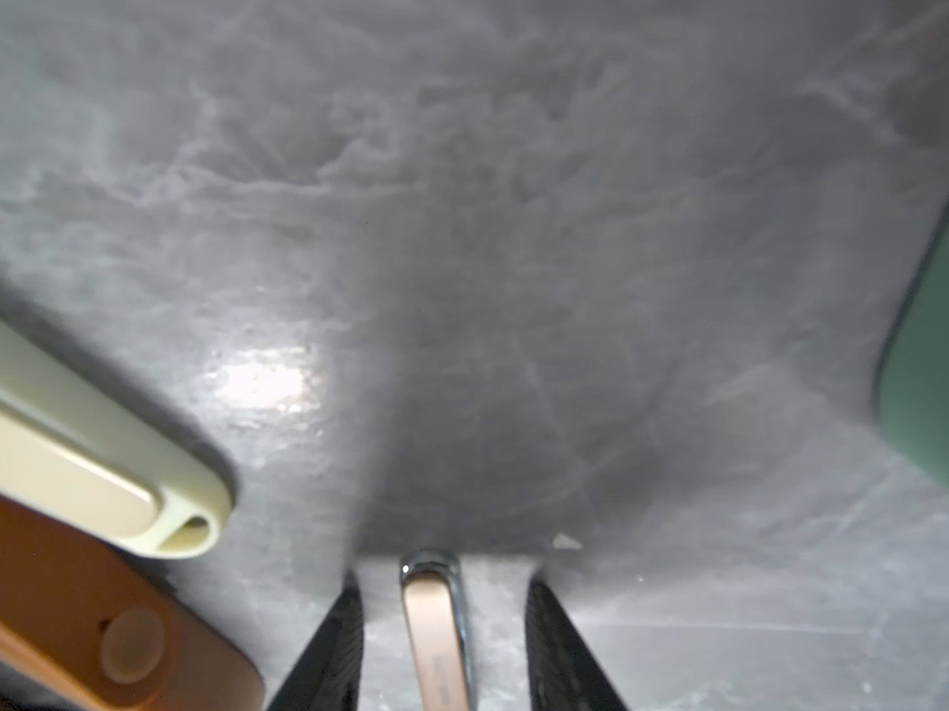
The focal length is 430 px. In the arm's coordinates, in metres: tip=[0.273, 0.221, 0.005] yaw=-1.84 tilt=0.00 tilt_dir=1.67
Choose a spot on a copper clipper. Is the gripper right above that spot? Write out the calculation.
Copper clipper: at (437, 646)
Going straight down, the gripper lands at: (422, 616)
Offset right in the picture ~ 0.004 m
Offset up in the picture ~ -0.002 m
Picture right, in the arm's axes = (cos(yaw), sin(yaw)) = (cos(-1.84), sin(-1.84)) = (-0.266, -0.964)
Picture up, in the arm's axes = (-sin(yaw), cos(yaw)) = (0.964, -0.266)
Move = offset right * picture right + offset up * picture up = 0.004 * (-0.266, -0.964) + (-0.002) * (0.964, -0.266) = (-0.003, -0.003) m
Target = tip + move = (0.273, 0.221) + (-0.003, -0.003) = (0.270, 0.218) m
Length of the move = sqrt((-0.003)**2 + (-0.003)**2) = 0.004 m
Lined up (within 0.02 m)? 0.004 < 0.02, so yes
